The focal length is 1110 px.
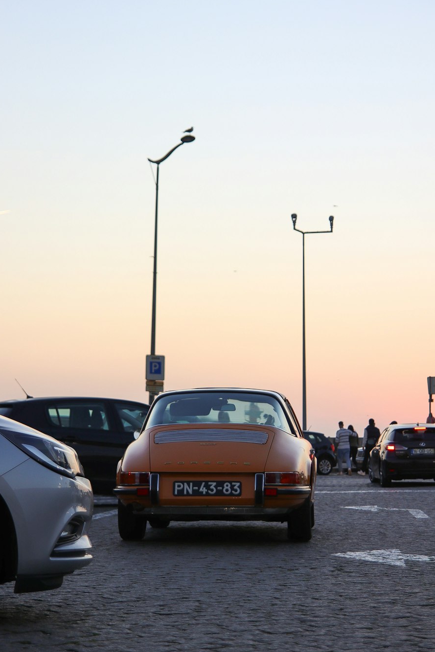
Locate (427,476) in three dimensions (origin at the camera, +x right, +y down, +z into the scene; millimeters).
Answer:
(4563, 3267, 24058)

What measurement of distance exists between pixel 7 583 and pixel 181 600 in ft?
5.44

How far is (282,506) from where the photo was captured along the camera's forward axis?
9.78 metres

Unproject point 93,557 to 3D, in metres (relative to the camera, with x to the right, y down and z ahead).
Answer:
(-1.01, 1.89, 8.99)

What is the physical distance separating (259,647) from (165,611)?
1176 mm

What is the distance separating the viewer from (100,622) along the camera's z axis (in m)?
5.94

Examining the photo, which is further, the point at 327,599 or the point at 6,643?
the point at 327,599

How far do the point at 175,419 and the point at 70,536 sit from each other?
4555 mm

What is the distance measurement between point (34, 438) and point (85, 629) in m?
1.06

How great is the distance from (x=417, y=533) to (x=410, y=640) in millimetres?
6069

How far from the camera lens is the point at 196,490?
381 inches

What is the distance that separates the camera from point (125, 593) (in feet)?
23.2

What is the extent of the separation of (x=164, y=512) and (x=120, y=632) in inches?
162

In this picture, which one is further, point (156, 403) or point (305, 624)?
point (156, 403)

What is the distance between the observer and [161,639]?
17.9 ft

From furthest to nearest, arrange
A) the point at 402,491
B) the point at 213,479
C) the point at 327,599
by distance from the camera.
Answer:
1. the point at 402,491
2. the point at 213,479
3. the point at 327,599

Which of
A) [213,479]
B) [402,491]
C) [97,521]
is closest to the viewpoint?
[213,479]

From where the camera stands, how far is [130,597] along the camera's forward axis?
6846 millimetres

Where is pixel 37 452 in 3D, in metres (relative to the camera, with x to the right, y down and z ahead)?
(-0.97, 0.68, 5.98)

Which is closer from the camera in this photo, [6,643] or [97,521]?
[6,643]

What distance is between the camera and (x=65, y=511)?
6002 millimetres

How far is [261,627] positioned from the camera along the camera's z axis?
18.9 ft

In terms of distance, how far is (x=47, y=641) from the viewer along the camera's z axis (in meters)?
5.36
